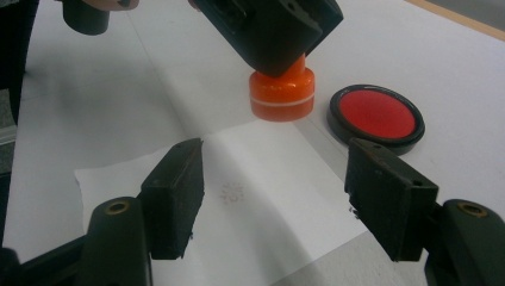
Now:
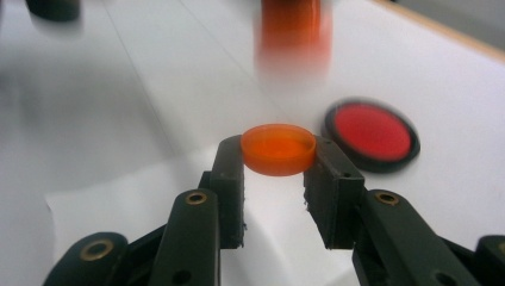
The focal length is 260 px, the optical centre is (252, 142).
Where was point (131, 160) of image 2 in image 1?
[149, 142]
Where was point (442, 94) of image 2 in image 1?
[453, 81]
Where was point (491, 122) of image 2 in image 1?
[503, 106]
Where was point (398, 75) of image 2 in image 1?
[407, 63]
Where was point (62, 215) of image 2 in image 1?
[90, 187]
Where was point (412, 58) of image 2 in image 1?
[423, 47]
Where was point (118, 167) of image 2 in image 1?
[138, 148]
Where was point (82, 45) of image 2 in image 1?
[106, 43]
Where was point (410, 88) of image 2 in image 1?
[419, 75]
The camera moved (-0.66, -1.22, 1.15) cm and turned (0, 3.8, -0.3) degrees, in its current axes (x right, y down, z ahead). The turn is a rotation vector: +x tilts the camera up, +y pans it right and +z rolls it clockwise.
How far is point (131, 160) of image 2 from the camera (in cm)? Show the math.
In image 1: (149, 142)
Lens distortion: small
With the camera's turn undone = (149, 142) rotated by (0, -3.8, 0.3) degrees = (128, 141)
Shift in y = 141 - 160 = -19 px
Pixels from centre = 141 - 142 = -1 px
Depth = (focal length * move down - pixels from centre * move ahead) / shift = (260 * (-1.22) - (-1) * 1.15) / (-19) = (-317.2 - (-1.15)) / (-19) = -316.05 / (-19) = 16.6 cm
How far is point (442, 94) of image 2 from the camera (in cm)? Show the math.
In image 1: (453, 81)
Lens distortion: small
With the camera's turn undone = (453, 81) rotated by (0, -3.8, 0.3) degrees = (427, 85)
Shift in x = 427 - 442 = -15 px
Pixels from centre = 427 - 252 = 175 px
Depth = (focal length * move right - pixels from centre * move ahead) / shift = (260 * (-0.66) - 175 * 1.15) / (-15) = (-171.6 - 201.25) / (-15) = -372.85 / (-15) = 24.9 cm
